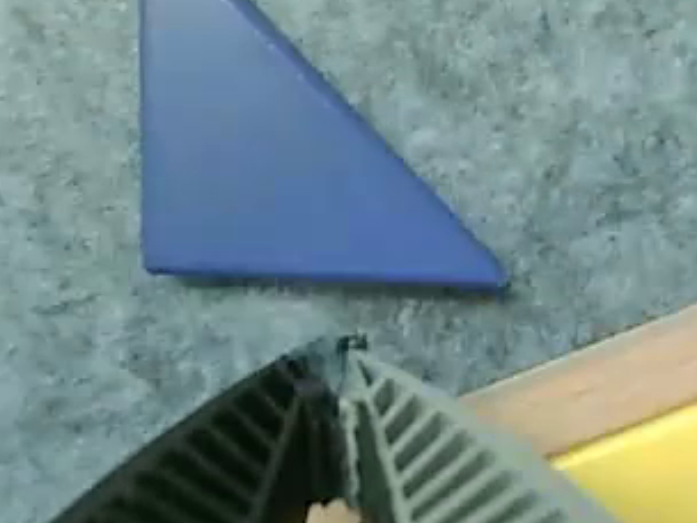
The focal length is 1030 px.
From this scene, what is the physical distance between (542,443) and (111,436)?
0.203 feet

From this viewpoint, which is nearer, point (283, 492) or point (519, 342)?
point (283, 492)

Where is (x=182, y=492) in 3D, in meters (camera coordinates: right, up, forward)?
(-0.016, -0.023, 0.103)

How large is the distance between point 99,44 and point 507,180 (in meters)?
0.059

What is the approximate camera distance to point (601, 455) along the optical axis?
0.136 metres

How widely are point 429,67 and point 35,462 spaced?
0.264 feet

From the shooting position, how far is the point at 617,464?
13.6cm

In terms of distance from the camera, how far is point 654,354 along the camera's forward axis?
0.133m

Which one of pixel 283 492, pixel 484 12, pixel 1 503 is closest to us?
pixel 283 492

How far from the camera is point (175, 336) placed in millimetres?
149

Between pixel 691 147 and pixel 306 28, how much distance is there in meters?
0.054

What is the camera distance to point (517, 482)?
0.332ft

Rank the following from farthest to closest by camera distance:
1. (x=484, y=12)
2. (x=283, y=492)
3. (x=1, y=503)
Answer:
(x=1, y=503) → (x=484, y=12) → (x=283, y=492)

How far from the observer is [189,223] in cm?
14.3

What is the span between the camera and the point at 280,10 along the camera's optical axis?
138 mm

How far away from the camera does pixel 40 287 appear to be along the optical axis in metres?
0.149

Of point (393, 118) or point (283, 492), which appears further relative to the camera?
point (393, 118)

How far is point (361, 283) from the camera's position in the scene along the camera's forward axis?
0.474ft

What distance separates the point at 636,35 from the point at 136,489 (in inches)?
3.32

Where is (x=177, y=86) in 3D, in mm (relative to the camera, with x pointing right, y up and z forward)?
(-23, 24, 140)

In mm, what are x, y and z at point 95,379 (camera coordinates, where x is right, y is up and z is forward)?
(-36, -17, 151)

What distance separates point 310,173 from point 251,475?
0.151 feet

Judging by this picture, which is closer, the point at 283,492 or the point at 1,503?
the point at 283,492
